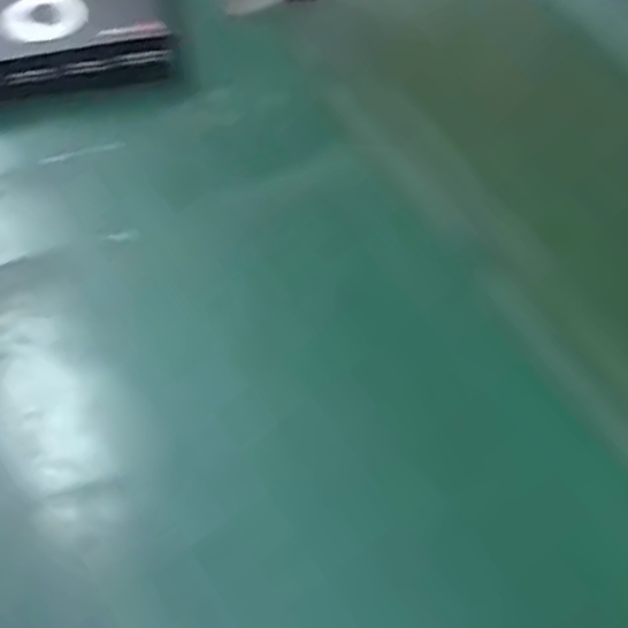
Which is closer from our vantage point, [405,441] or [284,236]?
[284,236]

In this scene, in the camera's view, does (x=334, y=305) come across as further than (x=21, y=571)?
Yes

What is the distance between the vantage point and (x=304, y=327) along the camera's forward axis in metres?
0.53

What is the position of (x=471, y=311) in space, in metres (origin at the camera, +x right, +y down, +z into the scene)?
(0.096, -0.005, 0.559)

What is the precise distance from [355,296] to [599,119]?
0.19 meters

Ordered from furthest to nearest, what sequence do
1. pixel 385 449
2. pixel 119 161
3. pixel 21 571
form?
1. pixel 385 449
2. pixel 119 161
3. pixel 21 571

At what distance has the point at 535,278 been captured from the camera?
562mm

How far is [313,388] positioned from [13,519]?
0.21 meters

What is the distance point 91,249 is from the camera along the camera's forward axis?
0.48 meters

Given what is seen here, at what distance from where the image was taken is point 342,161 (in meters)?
0.53

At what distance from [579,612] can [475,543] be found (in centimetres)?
6.4

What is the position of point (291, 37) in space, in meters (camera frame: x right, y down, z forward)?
(-0.016, -0.200, 0.590)

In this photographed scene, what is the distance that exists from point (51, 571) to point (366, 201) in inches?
10.85

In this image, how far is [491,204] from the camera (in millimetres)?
547

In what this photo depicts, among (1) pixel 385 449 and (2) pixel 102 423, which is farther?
(1) pixel 385 449

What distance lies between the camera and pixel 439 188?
538 millimetres

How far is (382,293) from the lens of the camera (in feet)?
1.78

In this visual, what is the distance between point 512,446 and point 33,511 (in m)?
0.30

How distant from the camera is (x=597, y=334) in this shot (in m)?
0.57

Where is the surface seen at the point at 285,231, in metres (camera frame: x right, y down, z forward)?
(-0.018, -0.050, 0.510)

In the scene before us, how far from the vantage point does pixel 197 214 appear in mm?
495

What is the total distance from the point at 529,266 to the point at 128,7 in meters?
0.31

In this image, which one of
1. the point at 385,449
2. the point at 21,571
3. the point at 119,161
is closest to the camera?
the point at 21,571
